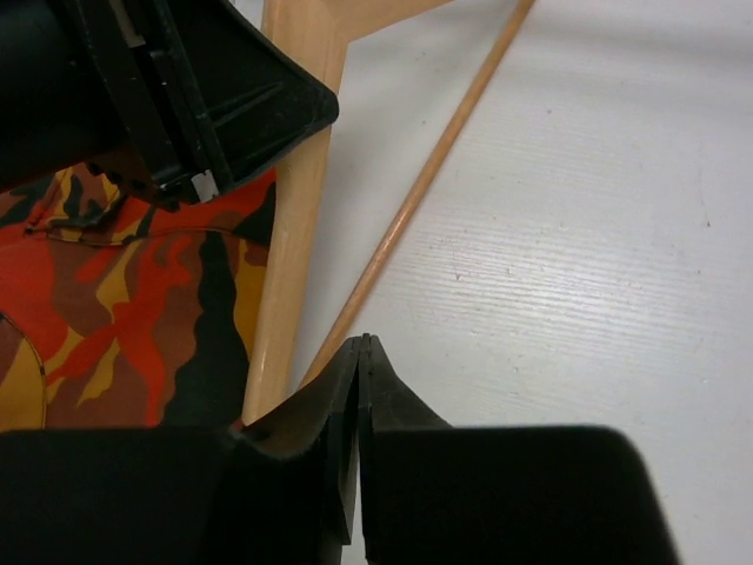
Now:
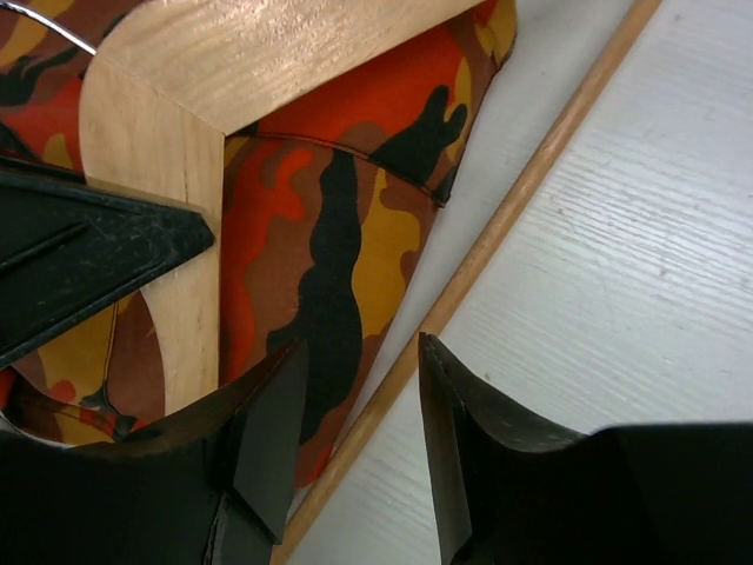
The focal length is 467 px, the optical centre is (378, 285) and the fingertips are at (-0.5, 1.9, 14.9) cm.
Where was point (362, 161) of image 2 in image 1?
[228, 236]
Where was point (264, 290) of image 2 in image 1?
[167, 339]
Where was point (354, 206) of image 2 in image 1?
[227, 267]
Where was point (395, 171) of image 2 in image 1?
[252, 239]
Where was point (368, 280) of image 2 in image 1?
[244, 317]
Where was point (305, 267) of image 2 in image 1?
[197, 315]
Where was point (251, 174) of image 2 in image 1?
[149, 263]
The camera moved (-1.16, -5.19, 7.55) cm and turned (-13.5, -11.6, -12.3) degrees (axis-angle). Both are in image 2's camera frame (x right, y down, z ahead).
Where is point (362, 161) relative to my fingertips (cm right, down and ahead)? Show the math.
Match in image 1: (228, 236)
Lens distortion: small
With the camera's turn undone = (228, 236) rotated by (13.5, 11.6, 12.3) degrees = (347, 103)
Parallax in y = 103 - 161 = -58 px
Pixels from centre = 103 - 285 = -182 px
Depth = (focal length × move down - pixels from centre × move ahead) / parallax = (467 × (-5.19) - (-182) × 7.55) / (-58) = (-2423.73 - (-1374.1)) / (-58) = -1049.63 / (-58) = 18.1 cm
Right of the camera = (x - centre x) × depth / focal length = (362 - 378) × 18.1 / 467 = -0.6 cm
Down from the camera = (y - centre y) × depth / focal length = (161 - 285) × 18.1 / 467 = -4.8 cm
From the fingertips = (right, down, depth) - fingertips = (-0.6, -4.8, 18.1) - (-0.5, 1.9, 14.9) = (-0.1, -6.7, 3.2) cm
Is that point where the fingertips would close? no
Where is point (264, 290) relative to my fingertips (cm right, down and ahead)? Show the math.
Match in image 1: (167, 339)
Lens distortion: small
With the camera's turn undone = (167, 339) rotated by (13.5, 11.6, 12.3) degrees = (276, 195)
Parallax in y = 195 - 290 = -95 px
Pixels from centre = 195 - 285 = -90 px
Depth = (focal length × move down - pixels from centre × move ahead) / parallax = (467 × (-5.19) - (-90) × 7.55) / (-95) = (-2423.73 - (-679.5)) / (-95) = -1744.23 / (-95) = 18.4 cm
Right of the camera = (x - centre x) × depth / focal length = (264 - 378) × 18.4 / 467 = -4.5 cm
Down from the camera = (y - centre y) × depth / focal length = (290 - 285) × 18.4 / 467 = 0.2 cm
From the fingertips = (right, down, depth) - fingertips = (-4.5, 0.2, 18.4) - (-0.5, 1.9, 14.9) = (-4.0, -1.7, 3.5) cm
Is that point where the fingertips would close? no
